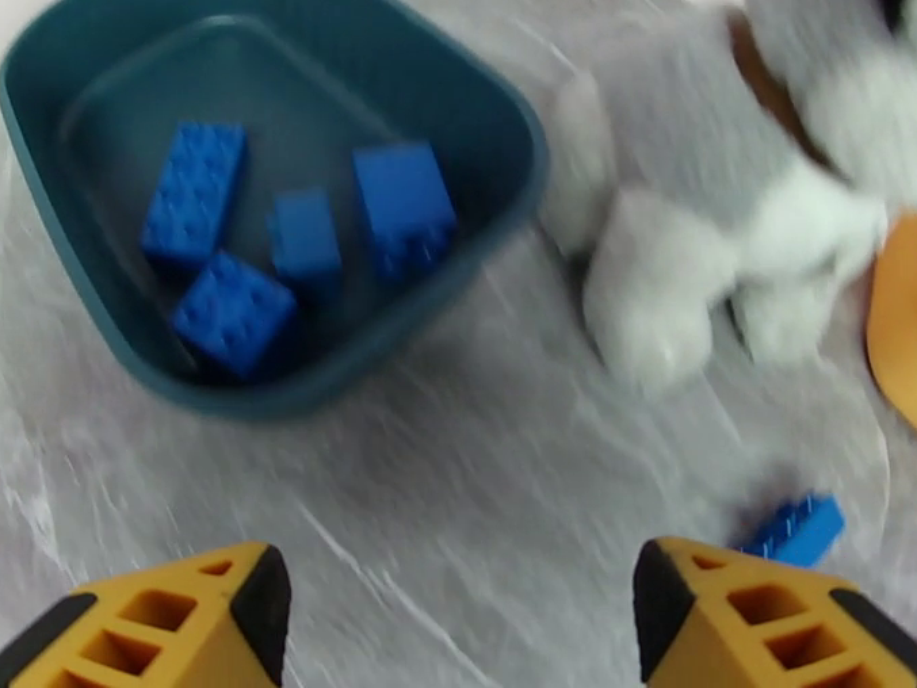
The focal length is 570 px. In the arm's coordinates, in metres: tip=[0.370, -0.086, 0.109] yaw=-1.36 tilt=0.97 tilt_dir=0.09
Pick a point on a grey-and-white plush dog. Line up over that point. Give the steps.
Grey-and-white plush dog: at (779, 136)
Spot straight below the gripper: (415, 564)
Error right in the picture ≈ 0.090 m
Error up in the picture ≈ 0.109 m
Picture right, in the arm's axes = (cos(yaw), sin(yaw)) = (cos(-1.36), sin(-1.36)) = (0.209, -0.978)
Picture up, in the arm's axes = (-sin(yaw), cos(yaw)) = (0.978, 0.209)
Move = error right × picture right + error up × picture up = 0.090 × (0.209, -0.978) + 0.109 × (0.978, 0.209) = (0.125, -0.065) m
New position = tip + move = (0.370, -0.086) + (0.125, -0.065) = (0.495, -0.151) m
Distance to move = √(0.125² + (-0.065)²) = 0.141 m
Already lined up (within 0.02 m)? 0.141 ≥ 0.02, so no
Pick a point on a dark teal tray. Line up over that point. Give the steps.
Dark teal tray: at (481, 121)
Spot straight below the gripper: (415, 564)
Error right in the picture ≈ 0.014 m
Error up in the picture ≈ 0.158 m
Picture right, in the arm's axes = (cos(yaw), sin(yaw)) = (cos(-1.36), sin(-1.36)) = (0.209, -0.978)
Picture up, in the arm's axes = (-sin(yaw), cos(yaw)) = (0.978, 0.209)
Move = error right × picture right + error up × picture up = 0.014 × (0.209, -0.978) + 0.158 × (0.978, 0.209) = (0.157, 0.019) m
New position = tip + move = (0.370, -0.086) + (0.157, 0.019) = (0.527, -0.067) m
Distance to move = √(0.157² + 0.019²) = 0.158 m
Already lined up (within 0.02 m)? 0.158 ≥ 0.02, so no
